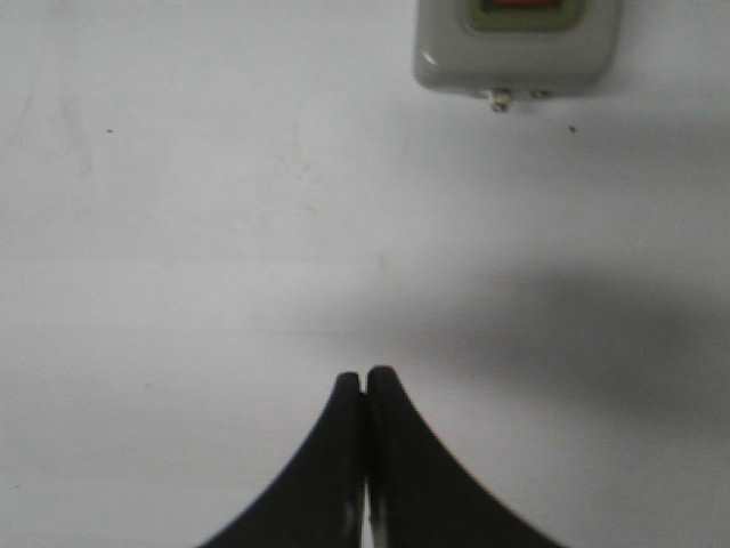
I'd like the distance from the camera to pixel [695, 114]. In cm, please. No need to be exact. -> 22 cm
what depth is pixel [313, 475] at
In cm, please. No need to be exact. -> 8 cm
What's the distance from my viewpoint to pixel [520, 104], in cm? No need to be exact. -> 22 cm
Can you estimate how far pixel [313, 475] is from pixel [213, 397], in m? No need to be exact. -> 0.19 m
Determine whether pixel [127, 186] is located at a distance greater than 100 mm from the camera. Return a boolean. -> true
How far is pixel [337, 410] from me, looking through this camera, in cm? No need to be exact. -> 9 cm
